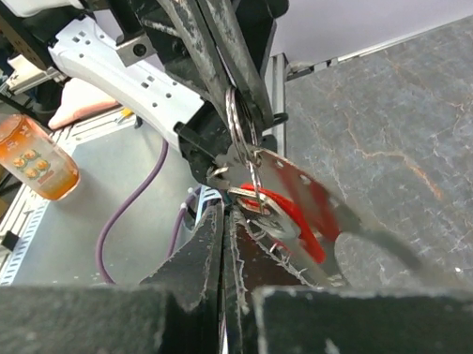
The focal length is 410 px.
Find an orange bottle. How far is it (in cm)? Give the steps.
Location: (23, 148)
Edges: (5, 167), (42, 130)
Span in the image = √((42 - 5)² + (167 - 130)²) = 52 px
Real span ≈ 8.3 cm
Distance from the camera = focal length · real span / span in the image = 410 · 8.3 / 52 = 65.4 cm
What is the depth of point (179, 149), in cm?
45.1
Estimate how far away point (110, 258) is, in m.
0.579
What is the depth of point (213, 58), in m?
0.117
